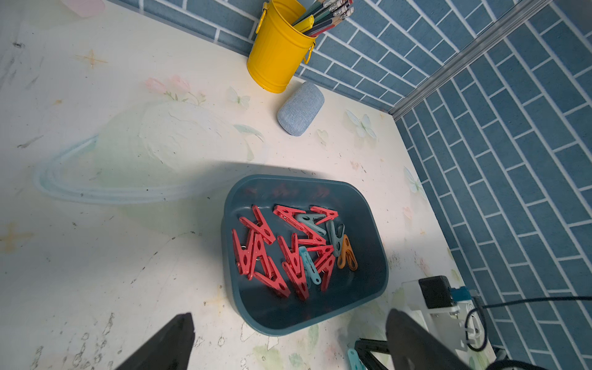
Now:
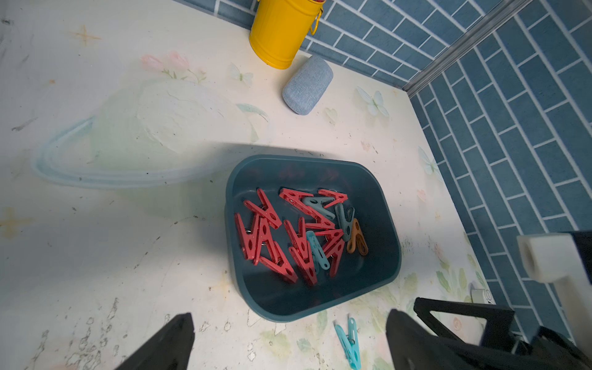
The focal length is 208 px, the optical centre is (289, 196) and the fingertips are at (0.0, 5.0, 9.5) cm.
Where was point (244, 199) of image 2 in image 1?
[240, 216]
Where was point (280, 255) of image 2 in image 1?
[273, 270]
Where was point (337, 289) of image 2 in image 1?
[328, 303]
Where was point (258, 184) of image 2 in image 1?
[253, 201]
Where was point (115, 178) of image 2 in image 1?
[115, 194]
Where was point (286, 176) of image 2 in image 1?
[281, 193]
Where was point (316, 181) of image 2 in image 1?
[309, 198]
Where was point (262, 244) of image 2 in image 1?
[256, 259]
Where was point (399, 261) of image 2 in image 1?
[386, 276]
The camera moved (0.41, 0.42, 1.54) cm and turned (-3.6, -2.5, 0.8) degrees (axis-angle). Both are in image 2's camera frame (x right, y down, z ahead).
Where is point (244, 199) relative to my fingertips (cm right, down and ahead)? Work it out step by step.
In image 1: (240, 216)
Lens distortion: small
With the camera's turn undone = (240, 216) rotated by (3.6, 2.5, -0.8) degrees = (250, 203)
Parallax in x = 250 - 244 = 6 px, too small to triangulate
Depth ≈ 27.8 cm
Right of the camera = (x - centre x) · depth / focal length = (244 - 289) · 27.8 / 208 = -6.0 cm
Down from the camera = (y - centre y) · depth / focal length = (199 - 196) · 27.8 / 208 = 0.4 cm
Offset = (right, down, depth) - fingertips = (-6.0, 0.4, 27.8) - (0.0, 5.0, 9.5) = (-6.0, -4.6, 18.3) cm
Between the fingers? no
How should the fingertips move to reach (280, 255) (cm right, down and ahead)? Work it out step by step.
In image 1: (273, 270)
Lens distortion: small
With the camera's turn undone = (273, 270) rotated by (3.6, 2.5, -0.8) degrees = (283, 256)
Parallax in x = 283 - 280 = 3 px, too small to triangulate
Depth ≈ 26.9 cm
Right of the camera ≈ -1.3 cm
Down from the camera ≈ 7.2 cm
Offset = (right, down, depth) - fingertips = (-1.3, 7.2, 26.9) - (0.0, 5.0, 9.5) = (-1.3, 2.2, 17.4) cm
Between the fingers? no
